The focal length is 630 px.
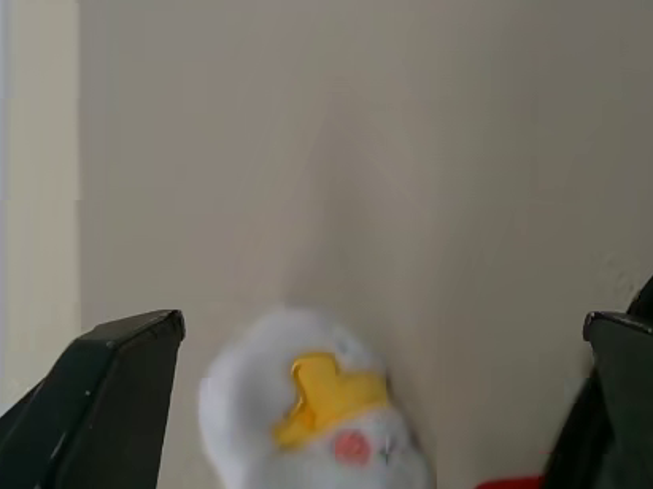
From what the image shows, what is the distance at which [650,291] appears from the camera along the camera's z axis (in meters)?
0.104

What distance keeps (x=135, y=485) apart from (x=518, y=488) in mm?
75

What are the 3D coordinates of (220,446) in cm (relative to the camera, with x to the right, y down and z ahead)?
(-2.9, 5.5, 16.7)

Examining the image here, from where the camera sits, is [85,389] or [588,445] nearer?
[85,389]

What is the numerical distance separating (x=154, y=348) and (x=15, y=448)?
2.8 cm

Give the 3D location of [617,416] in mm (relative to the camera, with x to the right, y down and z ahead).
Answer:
(44, 26, 93)

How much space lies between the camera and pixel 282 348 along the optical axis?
0.548 ft

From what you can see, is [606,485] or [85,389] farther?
[606,485]

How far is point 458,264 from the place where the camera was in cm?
14.1

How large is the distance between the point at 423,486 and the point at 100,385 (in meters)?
0.098

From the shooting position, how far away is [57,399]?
68 millimetres

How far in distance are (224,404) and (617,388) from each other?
0.105 metres

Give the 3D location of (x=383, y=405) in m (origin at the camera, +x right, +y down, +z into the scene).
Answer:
(0.014, 0.039, 0.150)

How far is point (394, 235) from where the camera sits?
6.17 inches

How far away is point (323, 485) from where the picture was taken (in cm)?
15.1

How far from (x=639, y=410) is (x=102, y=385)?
0.072 meters

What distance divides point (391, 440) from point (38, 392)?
95mm

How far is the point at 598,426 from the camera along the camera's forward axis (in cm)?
10.3

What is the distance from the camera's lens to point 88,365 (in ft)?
0.239

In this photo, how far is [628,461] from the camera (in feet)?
0.291
